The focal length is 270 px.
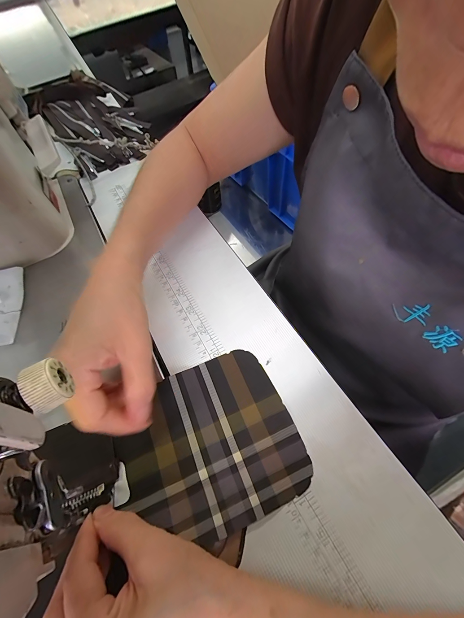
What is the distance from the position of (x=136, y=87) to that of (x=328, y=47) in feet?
7.865

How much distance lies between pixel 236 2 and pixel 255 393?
0.955 m

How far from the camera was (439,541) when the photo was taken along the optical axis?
17.4 centimetres

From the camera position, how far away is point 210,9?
24.68 inches

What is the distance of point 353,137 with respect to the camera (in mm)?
193

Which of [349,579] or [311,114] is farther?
[311,114]

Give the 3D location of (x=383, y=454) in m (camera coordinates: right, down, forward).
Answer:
(0.110, 0.106, 0.195)

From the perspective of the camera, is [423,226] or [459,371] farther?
[459,371]

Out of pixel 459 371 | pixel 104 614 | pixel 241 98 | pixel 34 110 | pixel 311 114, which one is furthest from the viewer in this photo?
pixel 34 110

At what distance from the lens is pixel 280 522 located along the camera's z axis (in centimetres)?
18.1

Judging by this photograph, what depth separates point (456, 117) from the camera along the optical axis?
67 millimetres

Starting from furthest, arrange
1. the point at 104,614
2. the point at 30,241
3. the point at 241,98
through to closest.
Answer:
the point at 30,241
the point at 241,98
the point at 104,614

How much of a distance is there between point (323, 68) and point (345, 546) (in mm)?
328

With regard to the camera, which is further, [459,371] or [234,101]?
[234,101]

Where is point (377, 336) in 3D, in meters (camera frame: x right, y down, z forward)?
(0.116, 0.022, 0.214)

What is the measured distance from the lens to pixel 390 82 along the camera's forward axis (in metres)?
0.171

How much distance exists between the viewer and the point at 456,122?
0.068m

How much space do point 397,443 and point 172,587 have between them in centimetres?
33.9

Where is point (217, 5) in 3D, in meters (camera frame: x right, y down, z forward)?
(-0.034, -0.727, 0.639)

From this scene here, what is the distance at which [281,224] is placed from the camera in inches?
26.86

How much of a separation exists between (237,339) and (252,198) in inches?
22.50

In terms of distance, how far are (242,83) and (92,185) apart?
242mm

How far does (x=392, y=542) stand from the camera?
17.6cm
